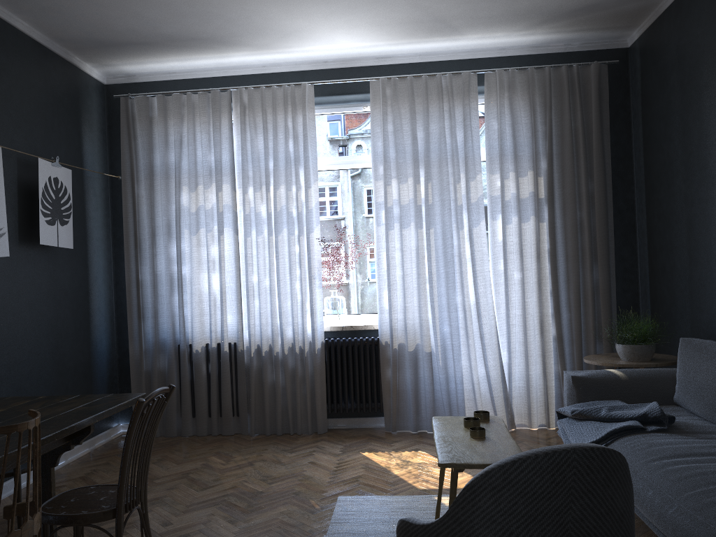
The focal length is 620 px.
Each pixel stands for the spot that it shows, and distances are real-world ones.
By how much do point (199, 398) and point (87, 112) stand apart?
244 cm

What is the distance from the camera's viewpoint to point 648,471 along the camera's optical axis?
2509mm

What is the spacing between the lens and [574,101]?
187 inches

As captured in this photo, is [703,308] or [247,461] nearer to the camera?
[703,308]

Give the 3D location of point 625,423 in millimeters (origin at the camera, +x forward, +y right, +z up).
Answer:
(3037, 1310, -710)

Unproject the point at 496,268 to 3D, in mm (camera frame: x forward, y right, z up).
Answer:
(4796, 1068, 74)

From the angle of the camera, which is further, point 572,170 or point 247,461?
point 572,170

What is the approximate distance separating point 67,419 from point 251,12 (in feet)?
9.57

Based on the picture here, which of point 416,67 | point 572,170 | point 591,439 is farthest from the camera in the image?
point 416,67

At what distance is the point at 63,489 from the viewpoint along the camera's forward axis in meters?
3.80

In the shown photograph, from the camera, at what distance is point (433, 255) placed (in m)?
4.80

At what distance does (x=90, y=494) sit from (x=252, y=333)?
8.23ft

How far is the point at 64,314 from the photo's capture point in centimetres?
447

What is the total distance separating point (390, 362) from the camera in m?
4.87

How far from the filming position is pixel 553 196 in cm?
473

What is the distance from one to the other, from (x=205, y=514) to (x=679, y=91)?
389 centimetres

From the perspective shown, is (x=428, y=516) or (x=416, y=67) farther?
(x=416, y=67)

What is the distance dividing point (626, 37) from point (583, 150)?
99 cm

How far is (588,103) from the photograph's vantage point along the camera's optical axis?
478cm

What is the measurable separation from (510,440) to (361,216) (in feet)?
10.3

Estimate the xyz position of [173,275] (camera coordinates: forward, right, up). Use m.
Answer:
(5.04, -1.50, 0.02)

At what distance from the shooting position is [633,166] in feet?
16.1

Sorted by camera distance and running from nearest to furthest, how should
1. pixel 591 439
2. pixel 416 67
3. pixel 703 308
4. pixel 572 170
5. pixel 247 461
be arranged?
pixel 591 439, pixel 703 308, pixel 247 461, pixel 572 170, pixel 416 67
